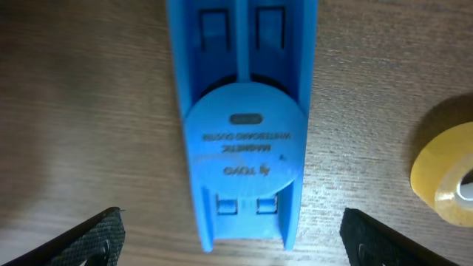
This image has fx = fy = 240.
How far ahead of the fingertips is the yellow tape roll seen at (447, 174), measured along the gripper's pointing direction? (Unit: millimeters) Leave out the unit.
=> 25
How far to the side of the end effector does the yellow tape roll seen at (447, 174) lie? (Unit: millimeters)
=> right 103
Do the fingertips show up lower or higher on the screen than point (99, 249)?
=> higher
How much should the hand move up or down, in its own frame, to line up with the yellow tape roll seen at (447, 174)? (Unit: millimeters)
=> up 5
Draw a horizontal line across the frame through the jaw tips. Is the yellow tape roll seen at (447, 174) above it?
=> yes
